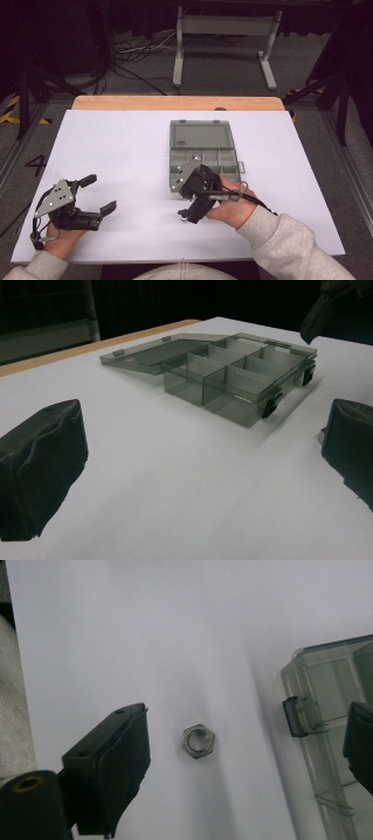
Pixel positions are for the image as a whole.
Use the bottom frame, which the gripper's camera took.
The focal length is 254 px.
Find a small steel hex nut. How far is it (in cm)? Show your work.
Location: (199, 740)
Edge pixels: (182, 749), (213, 733)
Size in the image = √((213 - 182)² + (749 - 733)²) = 35 px
Real size ≈ 2.3 cm
Depth = focal length · real size / size in the image = 254 · 2.3 / 35 = 16.7 cm
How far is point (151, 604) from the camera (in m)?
0.189
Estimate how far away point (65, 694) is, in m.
0.171
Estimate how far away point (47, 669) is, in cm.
17.2
